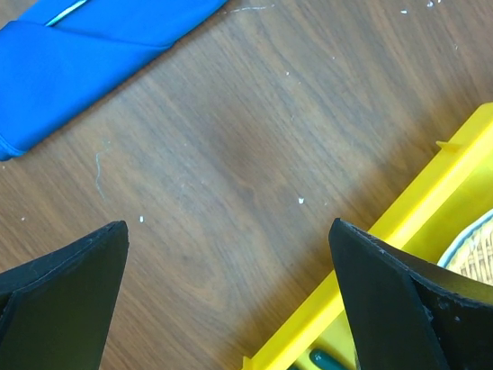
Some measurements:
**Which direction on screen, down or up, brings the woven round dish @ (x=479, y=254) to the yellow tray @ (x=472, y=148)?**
up

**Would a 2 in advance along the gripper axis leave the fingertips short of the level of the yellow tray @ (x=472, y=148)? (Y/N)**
Y

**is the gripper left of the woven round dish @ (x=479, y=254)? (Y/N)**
Y

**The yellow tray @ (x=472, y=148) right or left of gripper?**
right

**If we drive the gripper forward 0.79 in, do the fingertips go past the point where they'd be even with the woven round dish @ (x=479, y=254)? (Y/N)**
N

